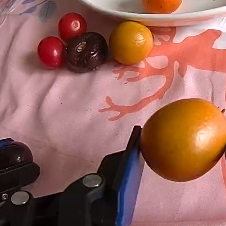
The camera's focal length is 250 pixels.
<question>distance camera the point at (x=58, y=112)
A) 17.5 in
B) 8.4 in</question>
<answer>B</answer>
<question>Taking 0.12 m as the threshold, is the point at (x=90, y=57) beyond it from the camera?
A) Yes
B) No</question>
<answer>A</answer>
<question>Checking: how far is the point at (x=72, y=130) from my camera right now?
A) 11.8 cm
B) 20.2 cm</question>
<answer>B</answer>
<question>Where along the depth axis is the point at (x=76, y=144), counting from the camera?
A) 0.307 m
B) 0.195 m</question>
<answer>B</answer>
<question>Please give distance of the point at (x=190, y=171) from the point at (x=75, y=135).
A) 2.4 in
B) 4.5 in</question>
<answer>B</answer>
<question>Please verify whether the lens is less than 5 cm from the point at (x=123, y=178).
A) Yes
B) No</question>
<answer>B</answer>
